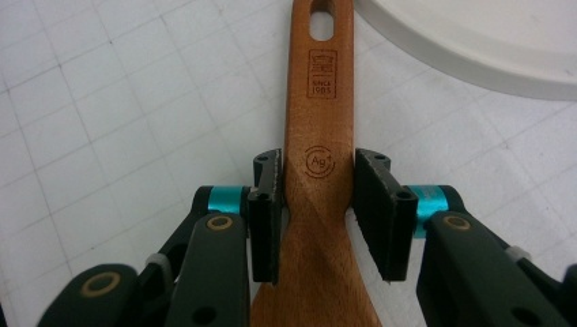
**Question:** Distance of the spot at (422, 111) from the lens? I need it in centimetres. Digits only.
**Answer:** 11.6

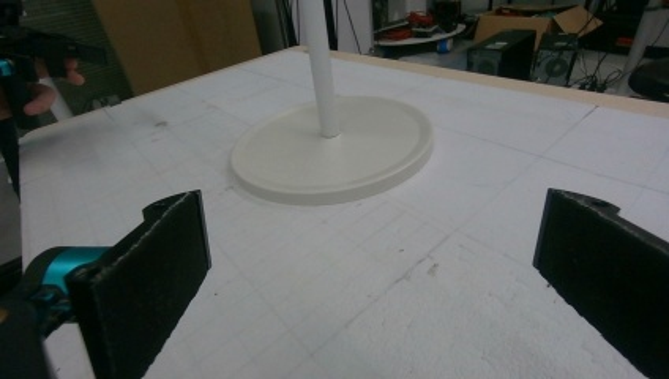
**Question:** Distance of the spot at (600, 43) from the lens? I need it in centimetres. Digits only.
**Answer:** 238.9

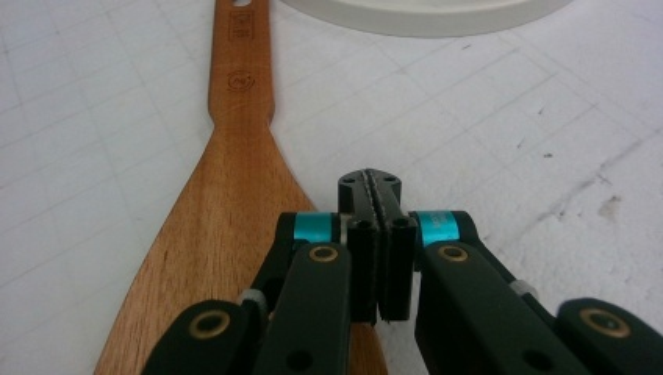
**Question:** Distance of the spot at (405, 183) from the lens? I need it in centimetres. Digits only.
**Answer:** 11.9

